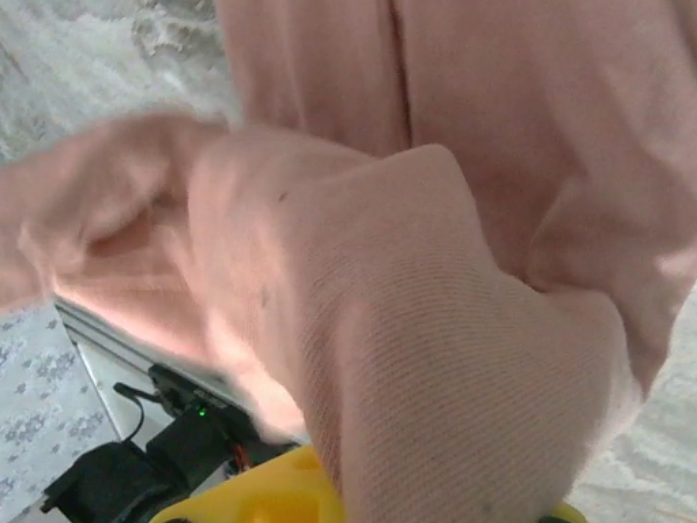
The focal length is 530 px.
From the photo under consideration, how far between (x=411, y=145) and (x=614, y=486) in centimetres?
19.6

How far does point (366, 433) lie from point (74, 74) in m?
0.40

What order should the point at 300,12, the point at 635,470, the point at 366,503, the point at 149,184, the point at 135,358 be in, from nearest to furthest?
the point at 366,503
the point at 149,184
the point at 300,12
the point at 635,470
the point at 135,358

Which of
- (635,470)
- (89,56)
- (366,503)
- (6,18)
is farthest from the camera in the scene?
(6,18)

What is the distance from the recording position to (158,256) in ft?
0.63

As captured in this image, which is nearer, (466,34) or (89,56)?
(466,34)

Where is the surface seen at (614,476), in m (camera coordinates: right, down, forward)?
(0.131, 0.105, 0.257)

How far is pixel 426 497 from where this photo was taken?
63 mm

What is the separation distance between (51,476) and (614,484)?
0.74m

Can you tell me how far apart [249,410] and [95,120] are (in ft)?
0.91

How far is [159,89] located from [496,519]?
329 millimetres

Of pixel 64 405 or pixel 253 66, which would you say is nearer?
pixel 253 66

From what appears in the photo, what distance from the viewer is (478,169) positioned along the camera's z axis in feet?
0.69

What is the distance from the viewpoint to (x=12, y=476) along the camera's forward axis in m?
0.69

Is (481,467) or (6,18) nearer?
(481,467)

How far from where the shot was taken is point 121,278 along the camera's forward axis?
0.19m

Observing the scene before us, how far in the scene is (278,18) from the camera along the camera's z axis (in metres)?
0.23

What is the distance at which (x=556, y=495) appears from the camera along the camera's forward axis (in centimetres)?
7.0

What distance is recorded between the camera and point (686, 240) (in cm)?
17.2

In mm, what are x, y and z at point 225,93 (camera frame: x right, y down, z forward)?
(-68, -93, 295)

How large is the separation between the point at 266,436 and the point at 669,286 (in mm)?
394

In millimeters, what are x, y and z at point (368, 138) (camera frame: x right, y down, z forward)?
(9, -54, 231)

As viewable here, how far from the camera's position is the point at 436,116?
0.21 meters
